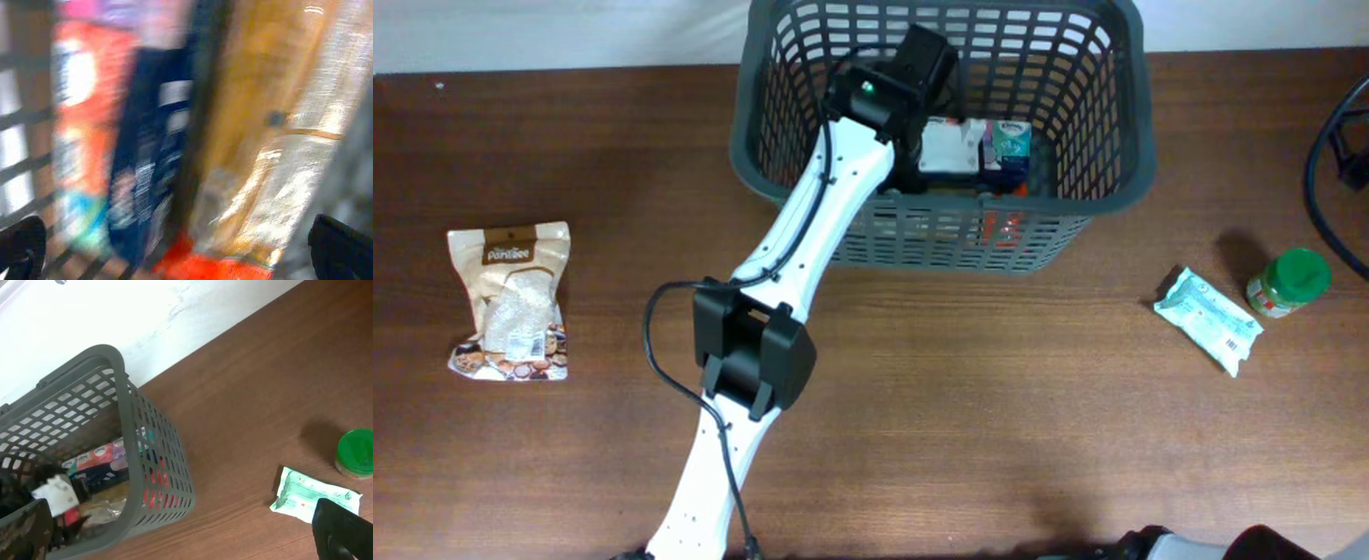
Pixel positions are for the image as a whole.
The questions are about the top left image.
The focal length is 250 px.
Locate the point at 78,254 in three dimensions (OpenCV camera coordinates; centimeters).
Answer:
(-10.0, 10.6, 23.1)

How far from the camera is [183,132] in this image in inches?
6.70

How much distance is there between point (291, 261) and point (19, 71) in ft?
0.78

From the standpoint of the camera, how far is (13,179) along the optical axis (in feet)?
0.57

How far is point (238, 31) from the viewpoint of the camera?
133mm

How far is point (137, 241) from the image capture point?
0.576 ft

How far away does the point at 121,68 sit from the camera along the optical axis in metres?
0.14

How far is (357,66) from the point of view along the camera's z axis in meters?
0.12

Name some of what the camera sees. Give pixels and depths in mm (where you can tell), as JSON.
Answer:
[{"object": "dark blue pack", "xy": [144, 155], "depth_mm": 150}, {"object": "red-orange bag", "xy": [225, 264], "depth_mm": 178}, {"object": "clear crinkly pack", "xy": [279, 179]}]

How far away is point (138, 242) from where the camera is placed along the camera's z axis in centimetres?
17.6

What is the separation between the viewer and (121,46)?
0.13 metres

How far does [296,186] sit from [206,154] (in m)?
0.06

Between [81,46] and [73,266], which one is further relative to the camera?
[73,266]

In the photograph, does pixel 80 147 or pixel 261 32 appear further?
pixel 80 147

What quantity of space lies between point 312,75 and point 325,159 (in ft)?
0.17

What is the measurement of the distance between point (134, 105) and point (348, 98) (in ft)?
0.36

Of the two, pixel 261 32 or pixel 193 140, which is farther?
pixel 193 140

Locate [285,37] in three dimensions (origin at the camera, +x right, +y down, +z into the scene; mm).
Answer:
(48, -49, 121)
